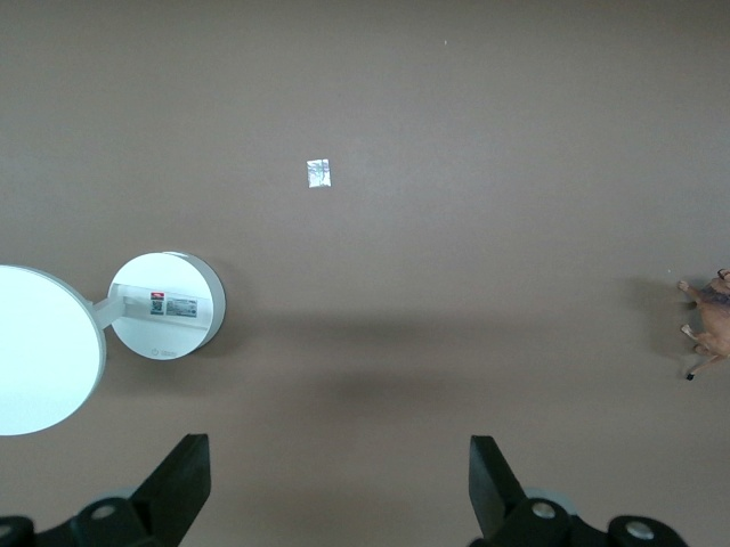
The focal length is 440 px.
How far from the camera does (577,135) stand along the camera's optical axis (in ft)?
1.55

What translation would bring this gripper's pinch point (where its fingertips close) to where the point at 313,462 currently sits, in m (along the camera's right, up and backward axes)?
(-0.055, -0.153, -0.352)

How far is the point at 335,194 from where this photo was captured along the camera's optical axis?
1.599 feet

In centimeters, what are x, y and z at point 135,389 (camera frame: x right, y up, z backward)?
(-27.4, -13.0, -51.5)

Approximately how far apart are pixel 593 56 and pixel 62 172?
1.959 feet

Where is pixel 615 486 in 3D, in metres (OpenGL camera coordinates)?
(0.286, -0.241, -0.508)

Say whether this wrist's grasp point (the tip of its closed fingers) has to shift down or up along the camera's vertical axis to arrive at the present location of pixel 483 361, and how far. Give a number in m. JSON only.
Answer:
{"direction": "down", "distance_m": 0.032}

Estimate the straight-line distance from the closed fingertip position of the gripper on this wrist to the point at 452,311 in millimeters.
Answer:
348

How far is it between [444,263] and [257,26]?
32.7 centimetres

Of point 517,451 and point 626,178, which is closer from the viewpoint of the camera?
point 626,178

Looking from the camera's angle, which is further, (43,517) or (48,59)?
(43,517)

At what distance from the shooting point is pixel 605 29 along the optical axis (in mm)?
463

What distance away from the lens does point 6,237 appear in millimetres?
503

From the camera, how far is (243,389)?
51.1cm

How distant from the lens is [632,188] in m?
0.48

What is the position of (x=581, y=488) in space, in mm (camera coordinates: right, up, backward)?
(247, -244, -509)

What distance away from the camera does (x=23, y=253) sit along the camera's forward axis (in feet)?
1.65

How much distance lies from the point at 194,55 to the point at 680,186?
1.795ft

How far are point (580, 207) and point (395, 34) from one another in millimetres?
274

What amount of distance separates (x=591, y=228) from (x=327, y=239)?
0.29 meters

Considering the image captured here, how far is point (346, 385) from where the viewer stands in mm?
507

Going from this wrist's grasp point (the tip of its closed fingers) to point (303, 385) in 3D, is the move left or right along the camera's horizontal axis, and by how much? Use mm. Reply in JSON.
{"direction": "left", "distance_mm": 64}

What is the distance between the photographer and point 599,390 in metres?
0.50

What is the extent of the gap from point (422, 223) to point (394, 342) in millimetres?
137
